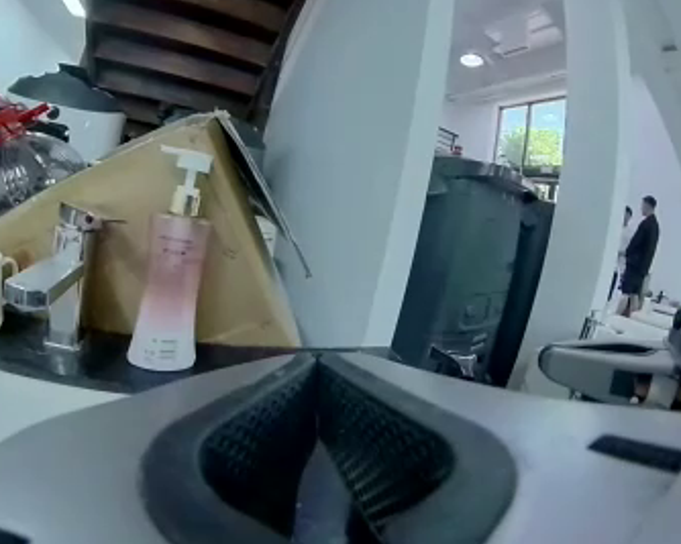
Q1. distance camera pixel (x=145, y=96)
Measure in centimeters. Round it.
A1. Estimated at 169 cm.

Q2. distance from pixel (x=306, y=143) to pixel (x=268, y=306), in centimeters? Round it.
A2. Straight line: 114 cm.

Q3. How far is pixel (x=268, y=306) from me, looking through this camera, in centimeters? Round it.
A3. 45 cm, roughly.

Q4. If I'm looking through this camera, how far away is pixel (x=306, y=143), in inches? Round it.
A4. Pixel (x=306, y=143) sits about 54 in away.

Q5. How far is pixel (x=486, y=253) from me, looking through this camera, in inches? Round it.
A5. Roughly 40 in.

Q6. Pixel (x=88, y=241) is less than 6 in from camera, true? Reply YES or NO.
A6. NO

